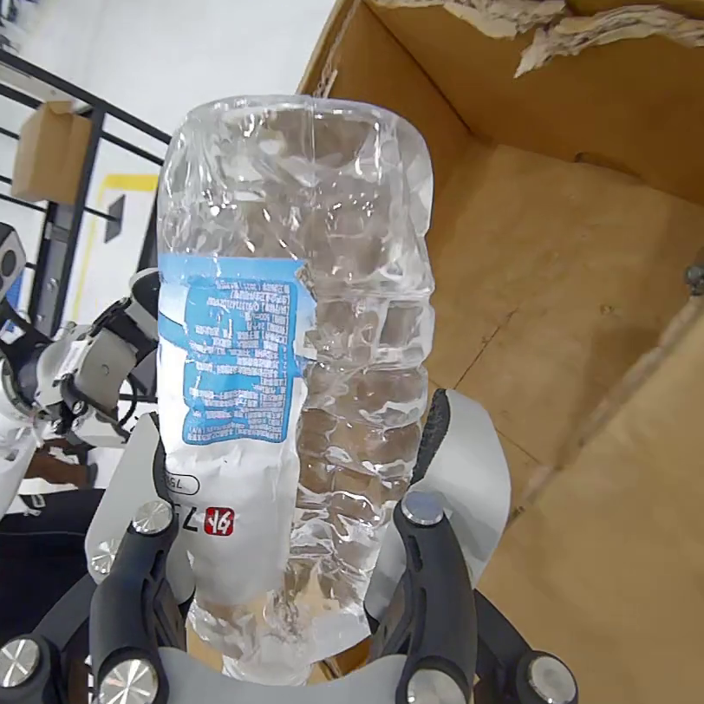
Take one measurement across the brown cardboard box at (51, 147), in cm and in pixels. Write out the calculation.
Physical span ≈ 22.9 cm
Opposite edges: (41, 199), (61, 102)
Span in the image = √((61 - 41)² + (199 - 102)²) = 99 px
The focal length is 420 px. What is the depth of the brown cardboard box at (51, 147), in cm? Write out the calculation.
Depth = focal length × physical span / span in the image = 420 × 22.9 / 99 = 97.2 cm
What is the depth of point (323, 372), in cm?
11.1
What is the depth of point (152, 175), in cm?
229.2
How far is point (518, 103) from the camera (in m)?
0.238
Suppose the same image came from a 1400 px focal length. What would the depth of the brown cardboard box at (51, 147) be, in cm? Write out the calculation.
Depth = focal length × physical span / span in the image = 1400 × 22.9 / 99 = 323.8 cm
